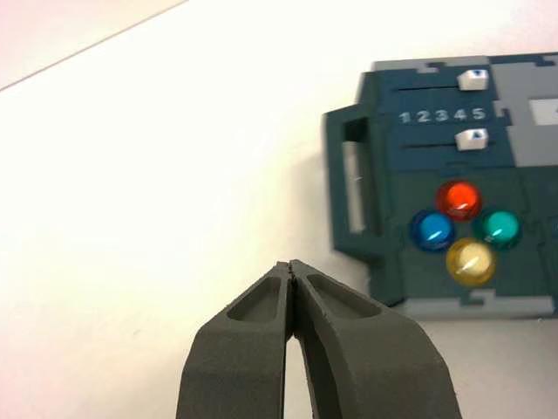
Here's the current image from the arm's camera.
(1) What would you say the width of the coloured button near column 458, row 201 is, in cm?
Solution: About 3.1 cm, judging by the image.
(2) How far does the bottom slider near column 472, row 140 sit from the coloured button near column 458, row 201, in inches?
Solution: roughly 2.0 in
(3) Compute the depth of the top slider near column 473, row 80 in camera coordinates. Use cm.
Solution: Around 30.7 cm.
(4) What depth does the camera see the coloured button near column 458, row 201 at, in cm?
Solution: Close to 27.8 cm.
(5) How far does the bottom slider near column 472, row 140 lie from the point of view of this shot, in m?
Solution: 0.288 m from the camera.
